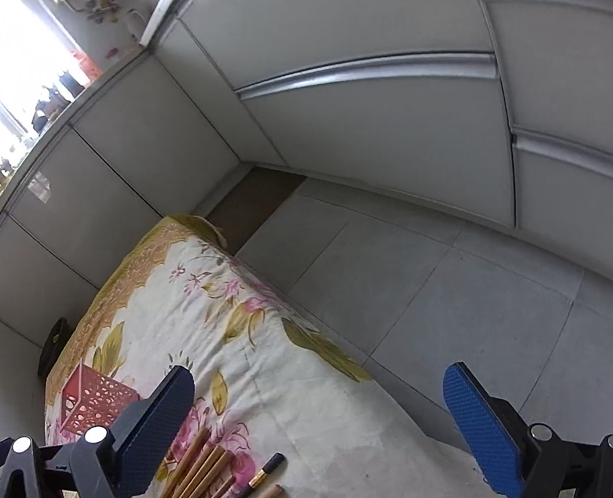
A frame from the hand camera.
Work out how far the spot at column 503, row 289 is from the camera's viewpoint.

50.3 cm

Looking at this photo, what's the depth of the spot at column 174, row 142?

109.6 cm

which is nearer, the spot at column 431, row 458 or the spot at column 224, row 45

the spot at column 431, row 458

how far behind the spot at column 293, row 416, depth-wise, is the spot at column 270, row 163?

87.0 cm

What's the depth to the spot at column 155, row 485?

24.7 cm

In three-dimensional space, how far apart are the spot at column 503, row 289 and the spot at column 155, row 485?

63.9 cm

